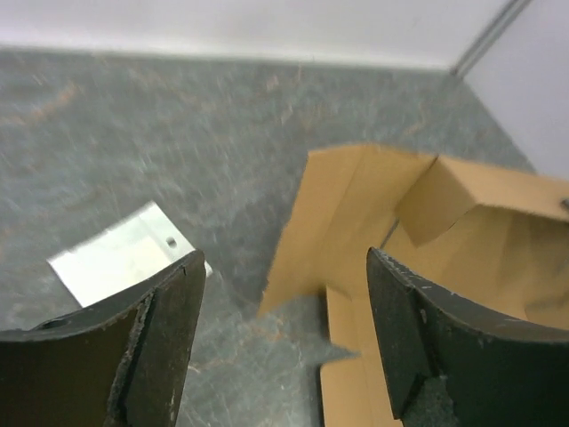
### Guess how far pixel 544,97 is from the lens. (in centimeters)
About 68.4 cm.

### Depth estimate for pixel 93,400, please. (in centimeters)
About 6.7 cm.

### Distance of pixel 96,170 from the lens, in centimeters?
About 36.0 cm.

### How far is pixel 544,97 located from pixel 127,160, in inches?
About 30.2 in.

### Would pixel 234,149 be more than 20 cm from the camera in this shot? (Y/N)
Y.

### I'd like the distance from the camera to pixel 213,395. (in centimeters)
About 29.0 cm.

